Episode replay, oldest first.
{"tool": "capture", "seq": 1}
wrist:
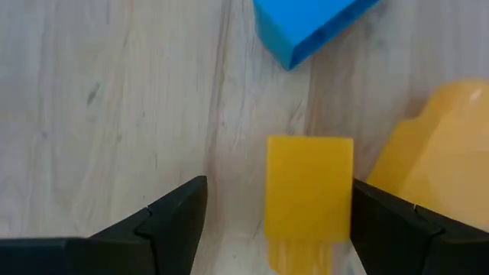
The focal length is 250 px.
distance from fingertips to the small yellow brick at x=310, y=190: 2.1cm.
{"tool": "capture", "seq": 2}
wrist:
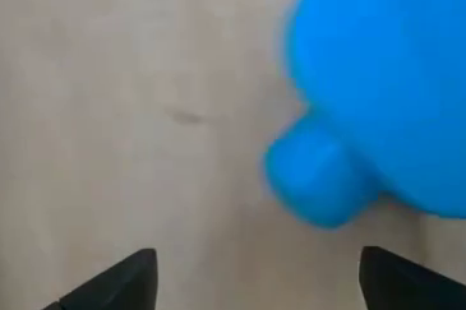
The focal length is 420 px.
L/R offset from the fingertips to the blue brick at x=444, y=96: Right: 3.6cm.
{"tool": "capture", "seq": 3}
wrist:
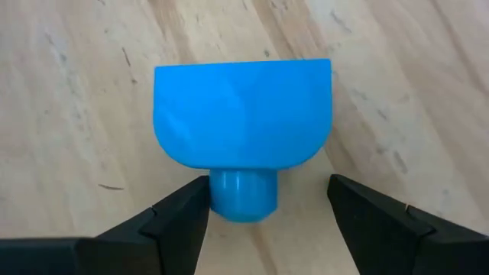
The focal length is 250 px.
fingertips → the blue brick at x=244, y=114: 4.0cm.
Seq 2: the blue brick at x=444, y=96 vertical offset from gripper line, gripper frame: Up: 4.5cm.
